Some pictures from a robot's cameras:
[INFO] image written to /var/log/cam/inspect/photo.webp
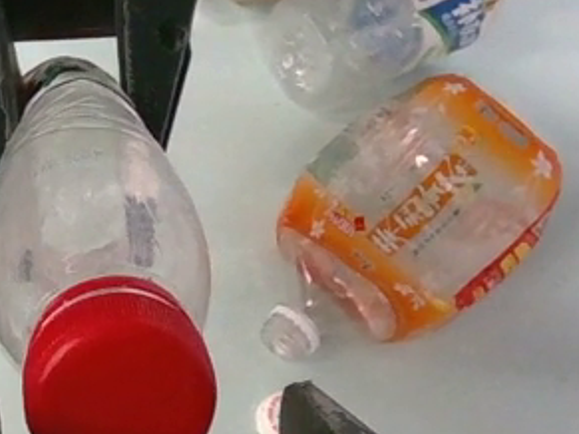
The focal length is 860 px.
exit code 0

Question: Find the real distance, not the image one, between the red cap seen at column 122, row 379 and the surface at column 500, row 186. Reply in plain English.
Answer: ~39 centimeters

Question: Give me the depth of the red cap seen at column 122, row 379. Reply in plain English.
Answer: Roughly 13 centimeters.

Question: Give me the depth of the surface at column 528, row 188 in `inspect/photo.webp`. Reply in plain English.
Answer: 49 centimeters from the camera.

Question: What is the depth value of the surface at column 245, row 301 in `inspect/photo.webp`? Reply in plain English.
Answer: 48 centimeters.

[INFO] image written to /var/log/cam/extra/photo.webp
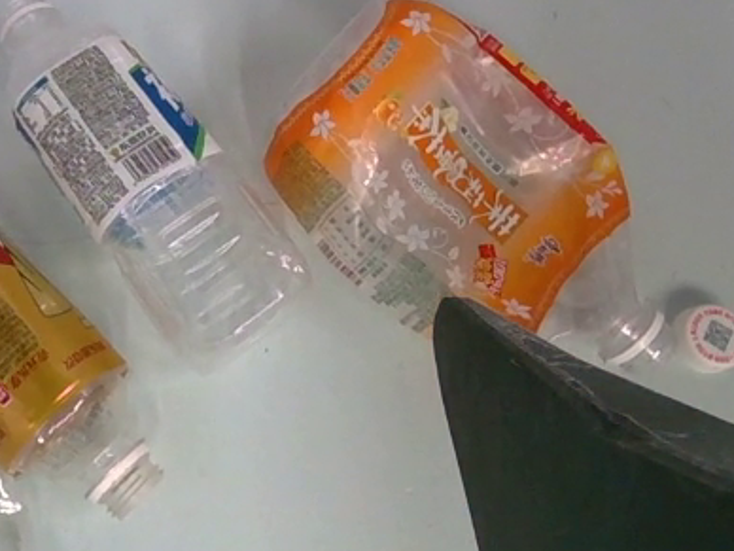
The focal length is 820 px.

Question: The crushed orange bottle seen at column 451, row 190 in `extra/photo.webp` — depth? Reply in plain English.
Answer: 36 centimeters, roughly.

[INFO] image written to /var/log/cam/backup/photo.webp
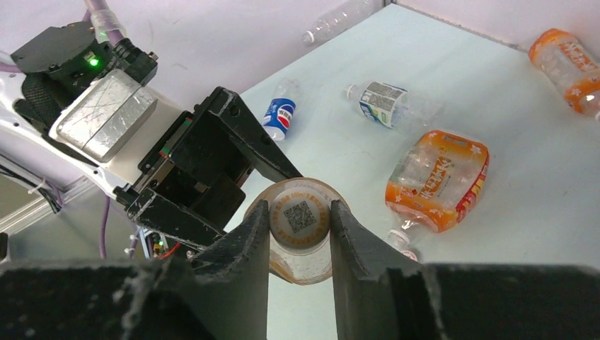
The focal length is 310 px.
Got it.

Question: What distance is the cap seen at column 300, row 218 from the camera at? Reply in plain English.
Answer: It's 14 centimeters away.

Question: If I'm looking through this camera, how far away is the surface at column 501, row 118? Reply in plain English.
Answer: Close to 53 centimeters.

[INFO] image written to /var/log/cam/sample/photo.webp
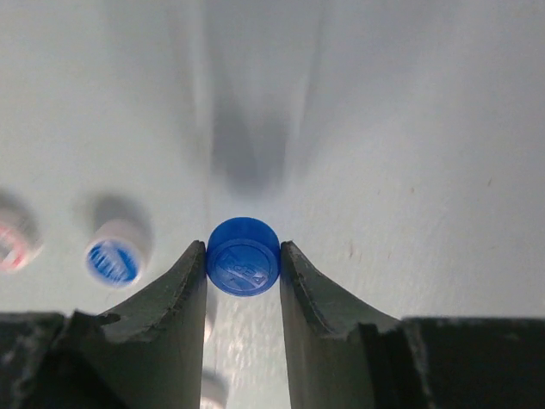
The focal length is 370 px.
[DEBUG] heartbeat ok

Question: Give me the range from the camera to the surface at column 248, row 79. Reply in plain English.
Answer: Approximately 14 centimeters.

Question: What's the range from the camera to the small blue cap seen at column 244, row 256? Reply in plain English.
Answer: Somewhere near 14 centimeters.

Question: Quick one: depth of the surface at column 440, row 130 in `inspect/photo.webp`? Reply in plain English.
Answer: Depth: 50 centimeters.

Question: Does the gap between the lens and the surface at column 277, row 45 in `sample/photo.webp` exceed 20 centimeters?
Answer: no

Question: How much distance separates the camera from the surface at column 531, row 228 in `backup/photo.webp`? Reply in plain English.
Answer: Its depth is about 42 centimeters.

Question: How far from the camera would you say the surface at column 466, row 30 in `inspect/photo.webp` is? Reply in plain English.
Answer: That's 57 centimeters.

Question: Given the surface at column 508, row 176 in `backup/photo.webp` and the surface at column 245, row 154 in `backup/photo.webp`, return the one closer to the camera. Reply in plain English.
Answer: The surface at column 245, row 154 in `backup/photo.webp`, I think.

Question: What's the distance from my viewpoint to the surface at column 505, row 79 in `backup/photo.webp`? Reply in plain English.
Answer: The camera is 58 centimeters from the surface at column 505, row 79 in `backup/photo.webp`.

